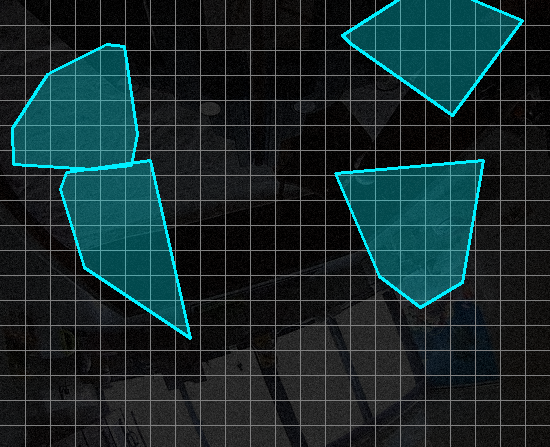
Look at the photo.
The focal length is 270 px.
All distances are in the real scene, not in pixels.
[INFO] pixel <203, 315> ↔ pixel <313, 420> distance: 1.3 m
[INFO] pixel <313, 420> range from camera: 1.7 m
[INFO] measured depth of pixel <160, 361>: 1.3 m
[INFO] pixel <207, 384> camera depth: 1.7 m
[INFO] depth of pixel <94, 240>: 0.5 m
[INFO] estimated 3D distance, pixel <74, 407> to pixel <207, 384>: 1.0 m
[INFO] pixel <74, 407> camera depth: 0.9 m
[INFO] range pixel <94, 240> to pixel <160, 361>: 1.2 m
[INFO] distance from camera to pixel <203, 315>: 1.5 m
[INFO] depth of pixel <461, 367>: 1.6 m
